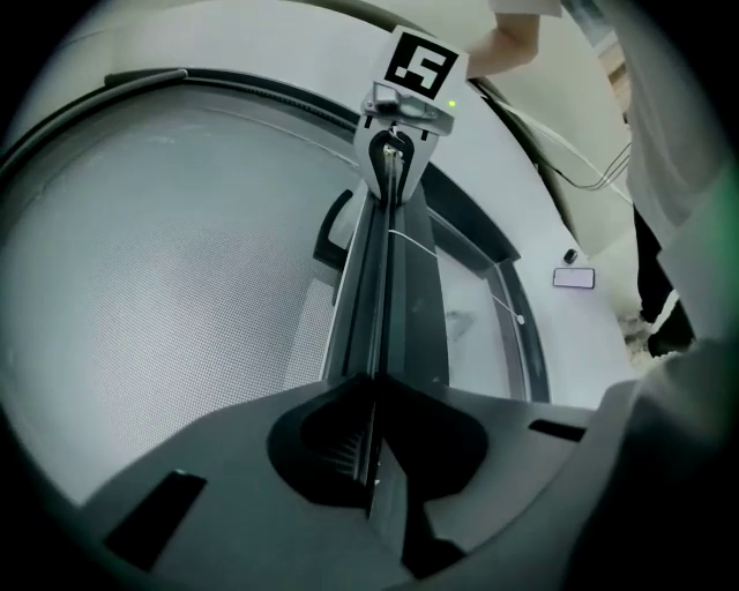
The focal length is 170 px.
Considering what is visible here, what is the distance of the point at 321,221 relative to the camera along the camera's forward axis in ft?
0.85

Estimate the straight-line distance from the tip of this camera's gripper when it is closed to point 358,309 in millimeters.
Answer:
48

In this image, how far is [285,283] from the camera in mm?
189

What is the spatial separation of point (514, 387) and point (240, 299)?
73.7cm

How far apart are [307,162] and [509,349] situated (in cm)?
82.5

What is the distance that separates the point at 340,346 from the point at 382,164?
0.23m

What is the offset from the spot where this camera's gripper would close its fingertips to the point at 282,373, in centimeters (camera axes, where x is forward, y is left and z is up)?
(3.8, 9.2, -2.3)

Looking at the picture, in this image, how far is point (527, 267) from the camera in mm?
608

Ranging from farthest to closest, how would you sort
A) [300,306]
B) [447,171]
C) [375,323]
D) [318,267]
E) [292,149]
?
[447,171] → [292,149] → [318,267] → [300,306] → [375,323]

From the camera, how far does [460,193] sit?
1.613 ft

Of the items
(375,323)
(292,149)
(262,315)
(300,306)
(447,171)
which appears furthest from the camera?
(447,171)

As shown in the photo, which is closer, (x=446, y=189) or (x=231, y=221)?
(x=231, y=221)

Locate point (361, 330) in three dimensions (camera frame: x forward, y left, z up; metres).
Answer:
(0.124, 0.006, -0.027)

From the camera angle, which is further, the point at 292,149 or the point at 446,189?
the point at 446,189

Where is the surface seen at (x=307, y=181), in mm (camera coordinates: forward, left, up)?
(286, 118, 211)

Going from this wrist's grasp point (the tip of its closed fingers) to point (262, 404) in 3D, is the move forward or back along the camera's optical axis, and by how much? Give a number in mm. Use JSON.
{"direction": "back", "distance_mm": 56}

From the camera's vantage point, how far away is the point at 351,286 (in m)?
0.14

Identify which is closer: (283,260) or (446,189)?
(283,260)

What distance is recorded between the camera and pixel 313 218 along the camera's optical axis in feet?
0.83

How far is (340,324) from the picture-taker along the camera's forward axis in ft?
0.40

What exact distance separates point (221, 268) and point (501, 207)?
2.592 ft

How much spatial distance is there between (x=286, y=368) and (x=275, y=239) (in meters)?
0.16

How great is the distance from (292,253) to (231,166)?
21.4cm

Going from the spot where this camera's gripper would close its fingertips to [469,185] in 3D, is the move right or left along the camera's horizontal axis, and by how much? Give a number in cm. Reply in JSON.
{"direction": "right", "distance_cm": 31.9}

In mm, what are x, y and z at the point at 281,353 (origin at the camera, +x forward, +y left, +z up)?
(155, 87, -60)

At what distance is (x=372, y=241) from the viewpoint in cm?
16.1

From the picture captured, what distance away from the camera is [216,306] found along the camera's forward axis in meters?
0.14
